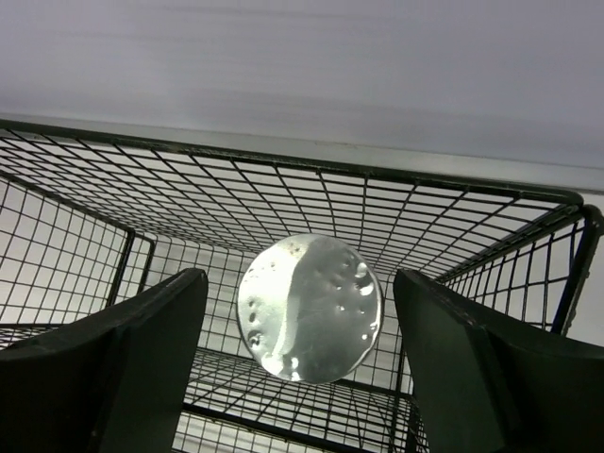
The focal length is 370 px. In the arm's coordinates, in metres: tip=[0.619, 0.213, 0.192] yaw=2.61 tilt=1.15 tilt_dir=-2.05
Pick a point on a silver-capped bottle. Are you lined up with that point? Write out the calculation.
Silver-capped bottle: at (310, 307)
Where the gripper would land if lowered vertically: (298, 277)
Gap right in the picture ≈ 0.005 m
Gap up in the picture ≈ -0.012 m
Picture right, in the arm's axes = (cos(yaw), sin(yaw)) = (cos(2.61), sin(2.61)) = (-0.862, 0.507)
Picture up, in the arm's axes = (-sin(yaw), cos(yaw)) = (-0.507, -0.862)
Move = gap right × picture right + gap up × picture up = 0.005 × (-0.862, 0.507) + (-0.012) × (-0.507, -0.862) = (0.002, 0.013) m
Goal = tip + move = (0.619, 0.213) + (0.002, 0.013) = (0.621, 0.226) m
Length of the move = √(0.002² + 0.013²) = 0.013 m
Lined up (within 0.02 m)? 0.013 < 0.02, so yes
